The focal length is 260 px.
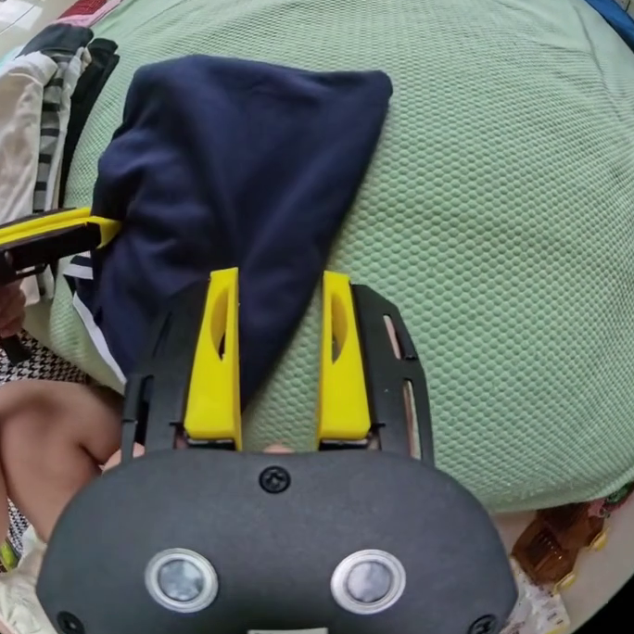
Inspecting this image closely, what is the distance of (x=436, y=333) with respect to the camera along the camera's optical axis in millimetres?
160

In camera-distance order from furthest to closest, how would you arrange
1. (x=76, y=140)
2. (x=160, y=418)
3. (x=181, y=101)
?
(x=76, y=140), (x=181, y=101), (x=160, y=418)

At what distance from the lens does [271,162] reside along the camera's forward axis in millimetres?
161

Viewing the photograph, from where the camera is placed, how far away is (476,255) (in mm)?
155

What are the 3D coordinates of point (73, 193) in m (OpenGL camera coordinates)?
(-0.326, 0.158, -0.219)

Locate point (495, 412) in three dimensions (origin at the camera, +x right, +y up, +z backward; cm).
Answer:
(12.7, -7.0, -15.6)

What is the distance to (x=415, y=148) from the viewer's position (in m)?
0.16

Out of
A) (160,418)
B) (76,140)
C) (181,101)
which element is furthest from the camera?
(76,140)

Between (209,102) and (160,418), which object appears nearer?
(160,418)

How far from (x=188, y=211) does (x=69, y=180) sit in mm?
285

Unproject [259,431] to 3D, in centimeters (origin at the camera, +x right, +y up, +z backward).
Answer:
(-4.2, -8.9, -18.7)

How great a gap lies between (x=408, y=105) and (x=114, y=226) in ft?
0.88

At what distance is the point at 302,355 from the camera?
0.17 meters

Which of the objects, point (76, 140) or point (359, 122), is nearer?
point (359, 122)

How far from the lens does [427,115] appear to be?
0.513 feet

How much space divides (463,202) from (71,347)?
1.432 feet

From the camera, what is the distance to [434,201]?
0.16m

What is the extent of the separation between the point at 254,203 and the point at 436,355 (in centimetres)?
15.9

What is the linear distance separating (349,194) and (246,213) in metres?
0.07

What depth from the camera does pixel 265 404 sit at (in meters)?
0.18

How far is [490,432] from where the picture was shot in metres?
0.15

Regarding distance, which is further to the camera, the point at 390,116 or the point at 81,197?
the point at 81,197

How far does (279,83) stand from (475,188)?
17.0 centimetres
